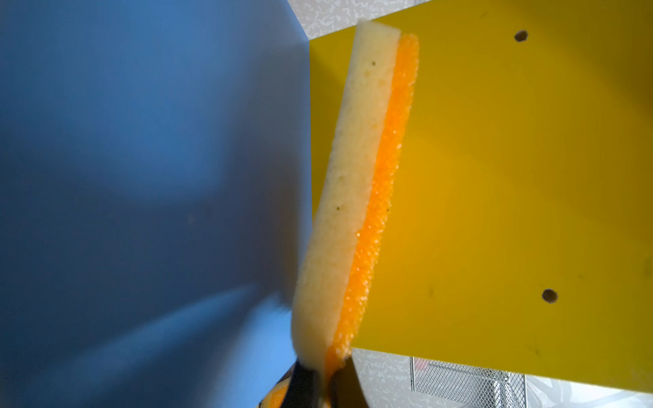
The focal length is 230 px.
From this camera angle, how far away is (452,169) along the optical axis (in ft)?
0.424

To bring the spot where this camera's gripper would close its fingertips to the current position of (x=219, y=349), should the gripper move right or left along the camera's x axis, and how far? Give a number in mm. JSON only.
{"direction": "left", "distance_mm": 36}

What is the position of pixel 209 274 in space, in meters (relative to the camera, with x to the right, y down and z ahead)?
(-0.039, 0.022, 0.077)

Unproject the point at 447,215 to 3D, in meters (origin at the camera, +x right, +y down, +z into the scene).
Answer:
(0.068, 0.007, 0.129)

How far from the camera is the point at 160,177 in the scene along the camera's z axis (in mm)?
63

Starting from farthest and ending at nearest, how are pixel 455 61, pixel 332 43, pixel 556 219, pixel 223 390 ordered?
1. pixel 332 43
2. pixel 455 61
3. pixel 556 219
4. pixel 223 390

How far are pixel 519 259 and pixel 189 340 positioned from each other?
0.485 ft

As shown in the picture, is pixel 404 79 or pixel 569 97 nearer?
pixel 404 79

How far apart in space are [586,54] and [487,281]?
0.381 feet

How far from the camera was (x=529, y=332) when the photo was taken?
113 mm

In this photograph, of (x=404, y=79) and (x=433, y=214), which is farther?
(x=433, y=214)

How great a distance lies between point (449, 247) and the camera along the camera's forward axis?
127 millimetres

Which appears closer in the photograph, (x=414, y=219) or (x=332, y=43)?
(x=414, y=219)

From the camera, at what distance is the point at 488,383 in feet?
1.495

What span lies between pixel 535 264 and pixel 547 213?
0.080ft

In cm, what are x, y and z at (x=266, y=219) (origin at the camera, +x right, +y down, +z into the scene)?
(-2.8, 0.8, 10.9)

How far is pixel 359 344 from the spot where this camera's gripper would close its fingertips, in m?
0.059

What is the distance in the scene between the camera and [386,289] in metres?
0.137

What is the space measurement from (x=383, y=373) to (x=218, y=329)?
62.7 cm

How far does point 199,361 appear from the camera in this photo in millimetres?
72

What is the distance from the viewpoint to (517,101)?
121 mm

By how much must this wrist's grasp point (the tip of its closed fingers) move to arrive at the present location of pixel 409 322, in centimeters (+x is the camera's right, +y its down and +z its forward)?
(4.9, 1.3, 3.7)

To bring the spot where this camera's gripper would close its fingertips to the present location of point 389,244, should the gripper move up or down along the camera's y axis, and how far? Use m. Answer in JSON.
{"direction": "up", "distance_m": 0.027}

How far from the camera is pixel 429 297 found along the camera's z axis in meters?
0.129

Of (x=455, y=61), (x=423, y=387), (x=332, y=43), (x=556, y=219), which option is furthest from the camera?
(x=423, y=387)

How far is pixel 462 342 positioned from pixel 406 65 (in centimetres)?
13.0
